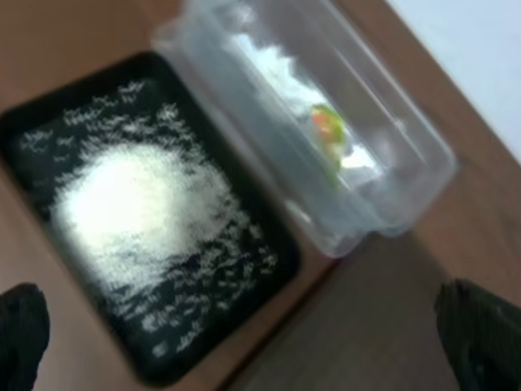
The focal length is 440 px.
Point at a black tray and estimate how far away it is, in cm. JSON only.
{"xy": [166, 344], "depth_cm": 38.5}
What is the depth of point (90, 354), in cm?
36.7
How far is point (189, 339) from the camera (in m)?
0.394
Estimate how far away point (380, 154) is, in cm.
50.6
